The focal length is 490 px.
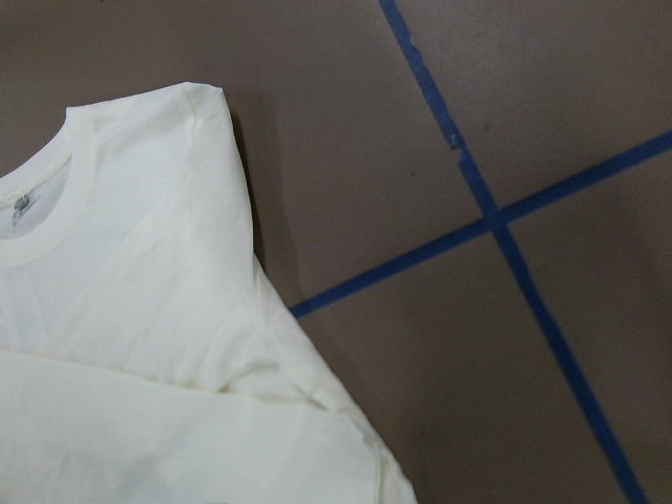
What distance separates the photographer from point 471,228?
31.3 centimetres

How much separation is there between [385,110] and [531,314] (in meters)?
0.165

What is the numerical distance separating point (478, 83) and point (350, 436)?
24.5 centimetres

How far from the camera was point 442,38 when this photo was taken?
0.326 meters

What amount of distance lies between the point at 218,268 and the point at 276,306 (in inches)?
2.43

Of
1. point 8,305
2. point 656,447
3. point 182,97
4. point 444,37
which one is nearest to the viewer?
point 656,447

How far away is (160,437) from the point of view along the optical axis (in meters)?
0.379

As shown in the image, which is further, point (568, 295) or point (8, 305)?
point (8, 305)

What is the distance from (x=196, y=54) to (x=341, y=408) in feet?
0.974

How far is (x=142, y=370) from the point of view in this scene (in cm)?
38.8

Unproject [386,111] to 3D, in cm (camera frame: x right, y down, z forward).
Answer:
(3.4, -9.6, 33.6)

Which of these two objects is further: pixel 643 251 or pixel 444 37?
pixel 444 37

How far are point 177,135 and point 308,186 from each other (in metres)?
0.124

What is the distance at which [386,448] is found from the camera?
1.057 feet

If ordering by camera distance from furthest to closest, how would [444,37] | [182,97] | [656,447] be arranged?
[182,97]
[444,37]
[656,447]

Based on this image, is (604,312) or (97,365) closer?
(604,312)

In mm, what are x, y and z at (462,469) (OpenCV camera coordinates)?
(79, 139, 308)

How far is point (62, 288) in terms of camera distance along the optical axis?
16.81 inches

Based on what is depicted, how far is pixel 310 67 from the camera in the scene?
0.358 metres

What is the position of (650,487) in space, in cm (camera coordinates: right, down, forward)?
(17.7, 13.5, 27.3)

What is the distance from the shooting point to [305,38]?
360 millimetres

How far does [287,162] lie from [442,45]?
13.4 centimetres

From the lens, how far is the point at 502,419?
301 mm
